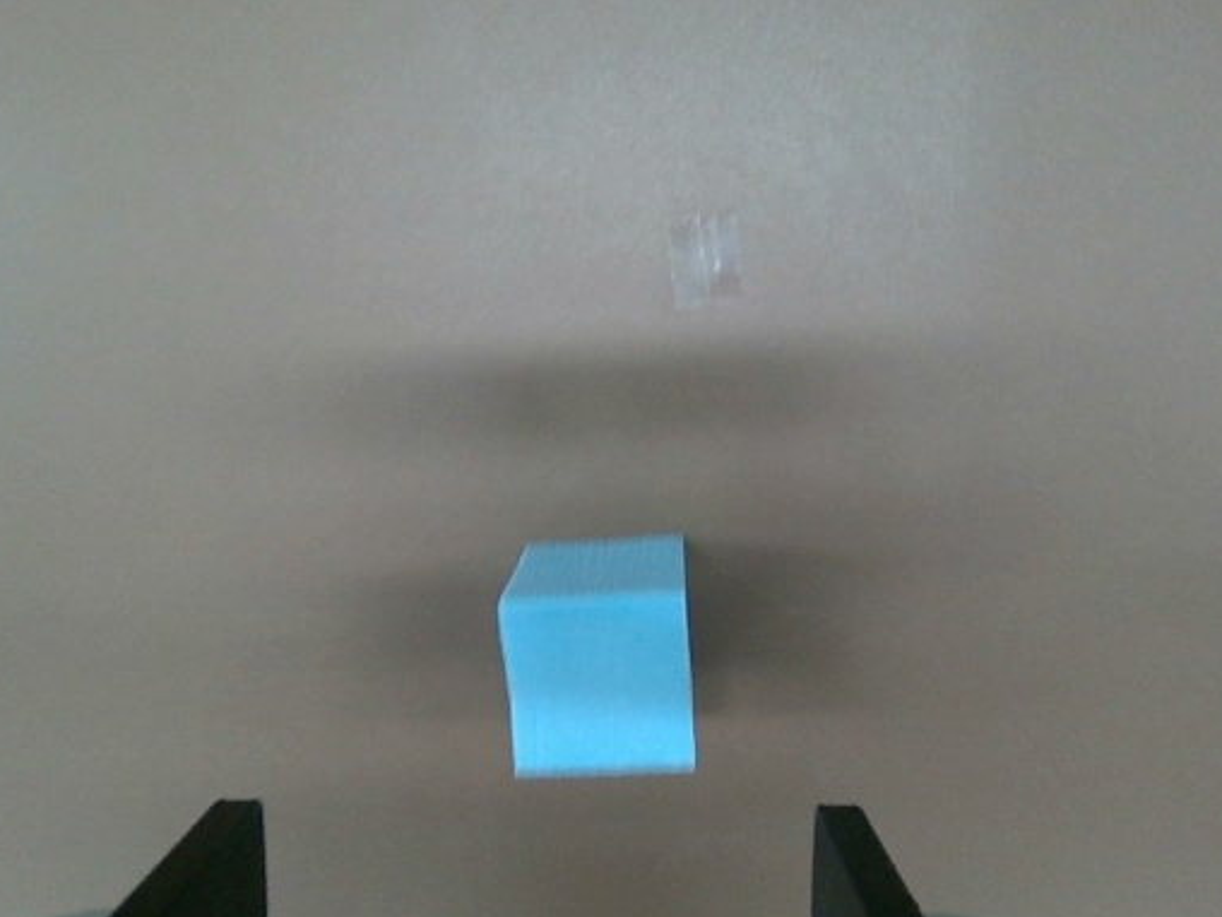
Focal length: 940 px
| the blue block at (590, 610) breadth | 6 cm |
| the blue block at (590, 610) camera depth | 29 cm |
